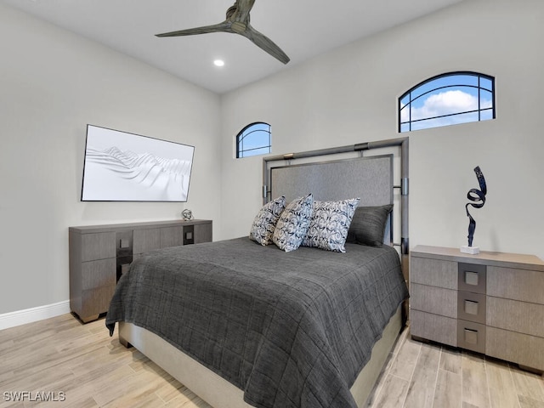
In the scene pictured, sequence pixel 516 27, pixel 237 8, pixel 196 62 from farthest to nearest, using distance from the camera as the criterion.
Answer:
1. pixel 196 62
2. pixel 516 27
3. pixel 237 8

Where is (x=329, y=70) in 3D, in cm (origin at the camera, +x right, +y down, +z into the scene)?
(69, -161, 316)

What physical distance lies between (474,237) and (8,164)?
4248 millimetres

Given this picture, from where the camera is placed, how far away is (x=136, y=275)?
1883mm

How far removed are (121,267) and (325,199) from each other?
2.38 metres

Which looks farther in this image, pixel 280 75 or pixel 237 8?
pixel 280 75

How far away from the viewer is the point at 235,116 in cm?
421

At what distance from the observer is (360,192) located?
2.85m

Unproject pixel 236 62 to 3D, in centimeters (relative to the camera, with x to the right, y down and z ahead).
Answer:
(-46, -184, 339)

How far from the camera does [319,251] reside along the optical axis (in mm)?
2164

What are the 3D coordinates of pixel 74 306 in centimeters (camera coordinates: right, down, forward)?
(-201, 104, 266)

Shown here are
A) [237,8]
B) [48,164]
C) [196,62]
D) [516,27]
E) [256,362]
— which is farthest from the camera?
[196,62]

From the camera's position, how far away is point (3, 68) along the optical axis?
7.86 ft

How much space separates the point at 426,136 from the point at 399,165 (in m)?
0.35

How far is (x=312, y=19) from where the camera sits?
2596 millimetres

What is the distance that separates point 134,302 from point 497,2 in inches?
148

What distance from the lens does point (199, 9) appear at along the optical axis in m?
2.44

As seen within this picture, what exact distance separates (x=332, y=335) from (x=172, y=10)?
3.00m

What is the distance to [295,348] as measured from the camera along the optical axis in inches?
40.9

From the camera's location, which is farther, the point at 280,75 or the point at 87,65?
the point at 280,75

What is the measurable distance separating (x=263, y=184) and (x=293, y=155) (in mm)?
619

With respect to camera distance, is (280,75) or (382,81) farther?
(280,75)

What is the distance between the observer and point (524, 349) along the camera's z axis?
173 cm
